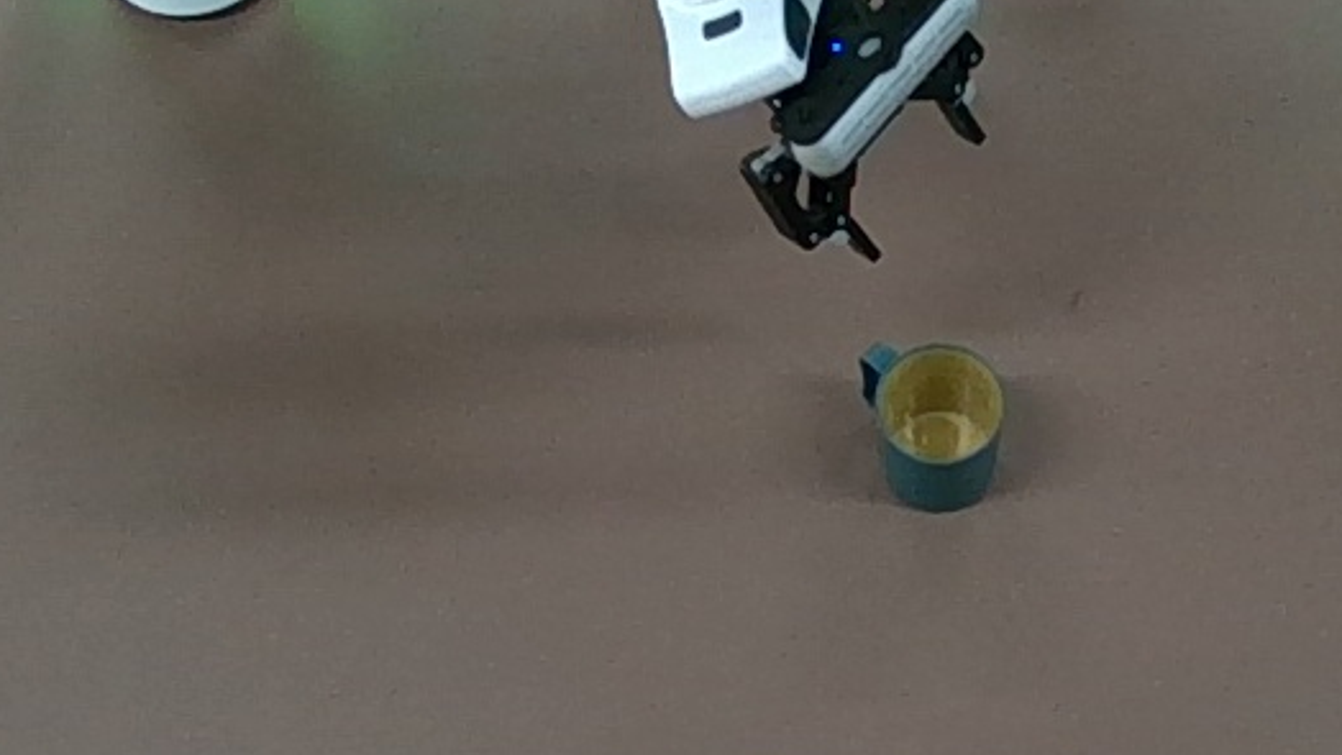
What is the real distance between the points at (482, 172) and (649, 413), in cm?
23.5
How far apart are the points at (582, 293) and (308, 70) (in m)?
0.29
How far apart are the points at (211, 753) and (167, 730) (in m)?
0.03
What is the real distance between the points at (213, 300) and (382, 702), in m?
0.33
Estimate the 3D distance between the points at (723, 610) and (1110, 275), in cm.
36.5
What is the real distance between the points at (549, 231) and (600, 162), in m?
0.07
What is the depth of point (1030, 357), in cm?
118.0
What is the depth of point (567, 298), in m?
1.20
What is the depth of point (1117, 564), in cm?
112.4
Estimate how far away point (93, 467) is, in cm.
116.4
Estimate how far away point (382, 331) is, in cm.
119.7
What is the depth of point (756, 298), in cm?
119.8
